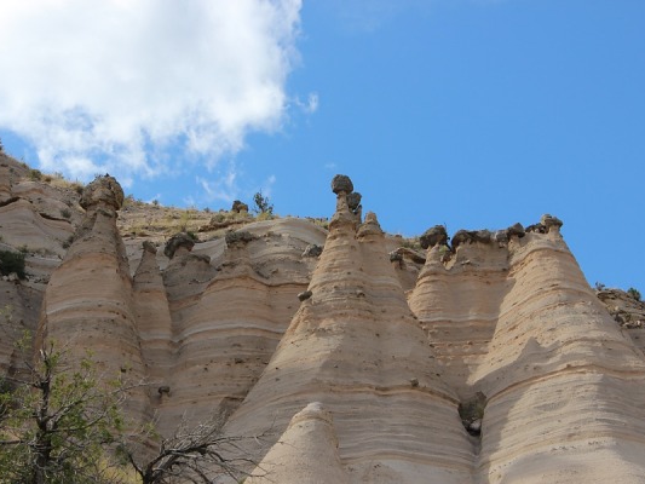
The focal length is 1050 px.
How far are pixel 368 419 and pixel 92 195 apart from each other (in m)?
13.7

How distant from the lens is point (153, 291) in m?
29.8

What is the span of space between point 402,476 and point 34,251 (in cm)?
2050

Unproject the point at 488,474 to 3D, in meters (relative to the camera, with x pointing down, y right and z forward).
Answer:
(4.52, 3.22, 20.40)

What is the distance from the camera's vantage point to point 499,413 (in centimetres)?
2235

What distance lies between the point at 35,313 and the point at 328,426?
44.4 ft

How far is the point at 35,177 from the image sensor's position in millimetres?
55315

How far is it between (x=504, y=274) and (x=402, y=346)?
667 centimetres

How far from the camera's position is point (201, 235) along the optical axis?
1695 inches

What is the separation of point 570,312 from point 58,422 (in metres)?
12.8

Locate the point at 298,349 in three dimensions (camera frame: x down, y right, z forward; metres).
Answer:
(2.42, -0.55, 23.83)

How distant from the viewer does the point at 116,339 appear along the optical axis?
2561 centimetres

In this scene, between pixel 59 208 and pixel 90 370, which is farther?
pixel 59 208

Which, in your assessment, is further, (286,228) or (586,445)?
(286,228)

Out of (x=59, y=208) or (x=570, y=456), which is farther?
(x=59, y=208)

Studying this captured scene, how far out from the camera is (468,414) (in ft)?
77.7

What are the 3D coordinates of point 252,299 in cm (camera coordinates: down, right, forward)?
(159, -194, 2906)

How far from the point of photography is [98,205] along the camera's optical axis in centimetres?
3125

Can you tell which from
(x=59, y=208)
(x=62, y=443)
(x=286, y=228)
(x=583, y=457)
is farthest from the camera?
(x=59, y=208)

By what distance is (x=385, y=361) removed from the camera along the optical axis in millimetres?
23429

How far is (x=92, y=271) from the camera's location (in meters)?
27.9

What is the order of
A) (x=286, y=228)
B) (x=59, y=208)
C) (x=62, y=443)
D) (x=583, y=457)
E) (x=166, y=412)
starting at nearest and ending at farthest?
(x=62, y=443)
(x=583, y=457)
(x=166, y=412)
(x=286, y=228)
(x=59, y=208)

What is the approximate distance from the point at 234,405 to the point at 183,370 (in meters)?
2.31
